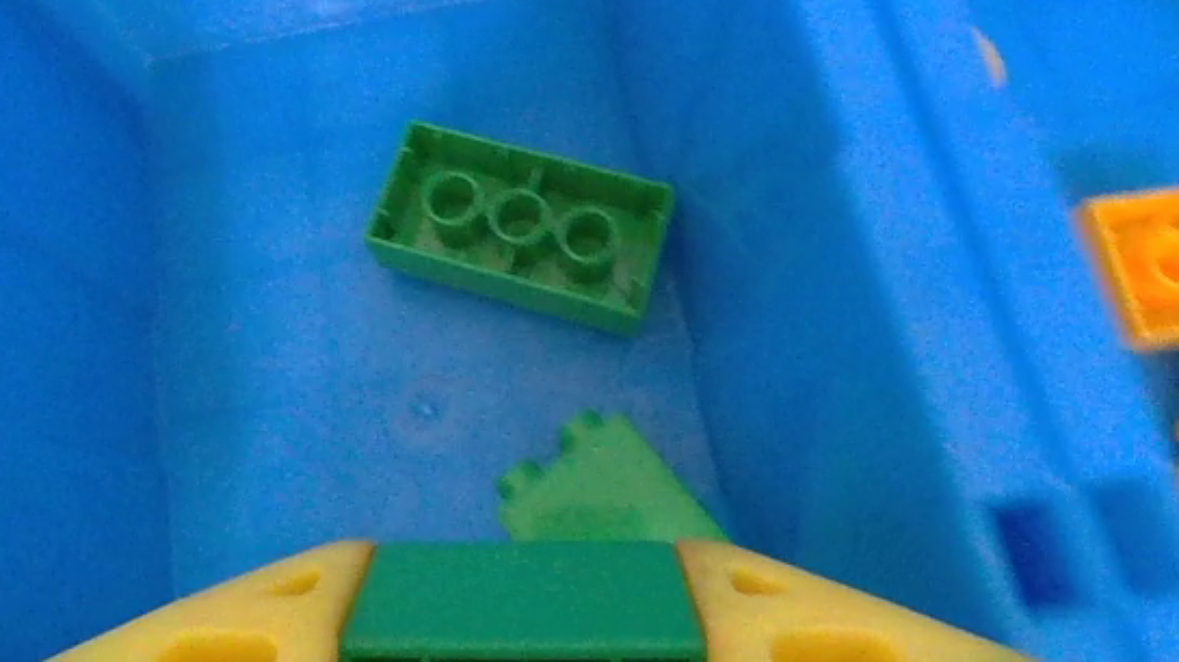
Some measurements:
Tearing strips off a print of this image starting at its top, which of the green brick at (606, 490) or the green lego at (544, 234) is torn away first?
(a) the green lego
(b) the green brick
(a)

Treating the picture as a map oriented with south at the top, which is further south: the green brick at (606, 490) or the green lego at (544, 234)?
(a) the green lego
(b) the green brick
(a)

